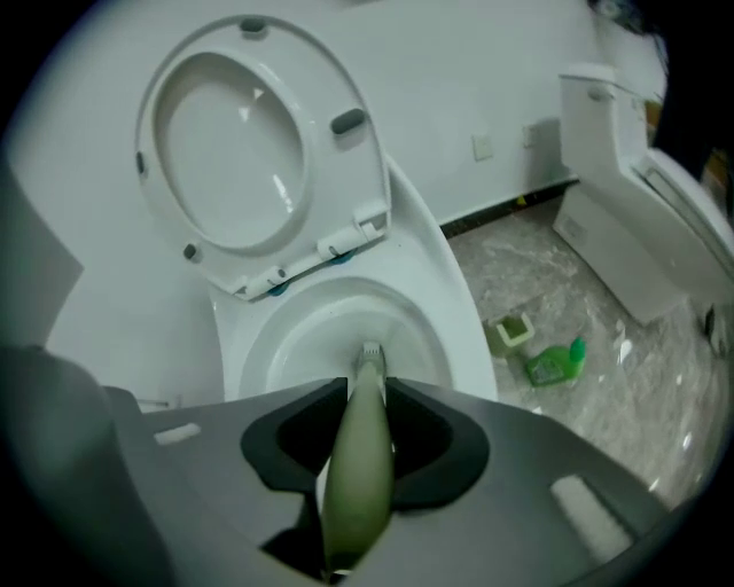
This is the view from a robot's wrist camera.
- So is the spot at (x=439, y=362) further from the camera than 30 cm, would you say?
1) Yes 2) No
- 2
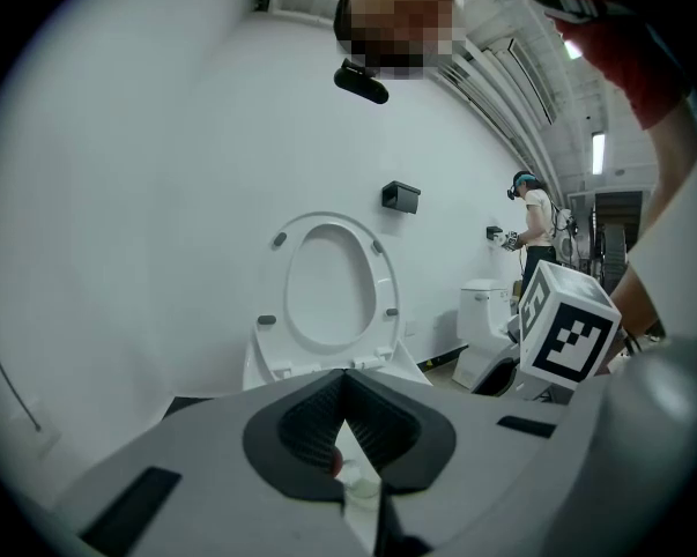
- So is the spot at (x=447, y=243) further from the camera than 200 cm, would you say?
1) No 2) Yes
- 1
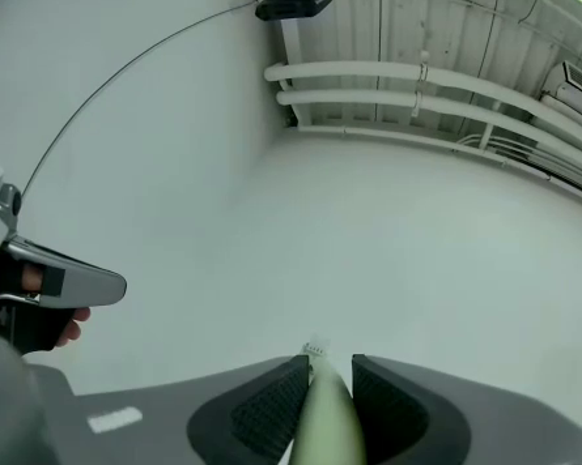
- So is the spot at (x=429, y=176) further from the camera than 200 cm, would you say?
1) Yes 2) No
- 2
